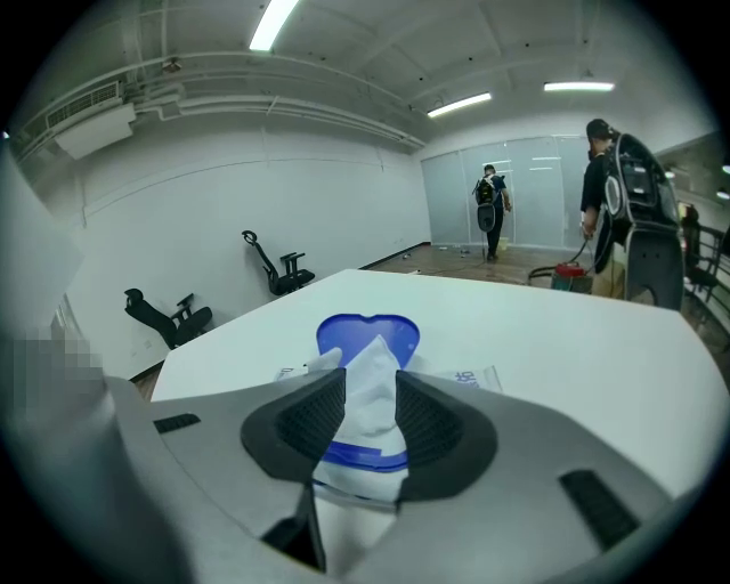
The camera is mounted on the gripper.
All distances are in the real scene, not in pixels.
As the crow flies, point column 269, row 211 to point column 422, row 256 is 9.5 ft.
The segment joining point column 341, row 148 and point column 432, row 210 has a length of 8.8 ft.
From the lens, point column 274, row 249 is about 7.1 ft away.
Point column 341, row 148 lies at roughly 8.4 ft from the camera.
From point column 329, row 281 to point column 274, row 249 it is 6.8 ft.
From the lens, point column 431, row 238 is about 14.5 ft away.
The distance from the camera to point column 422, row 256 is 11.5 ft.
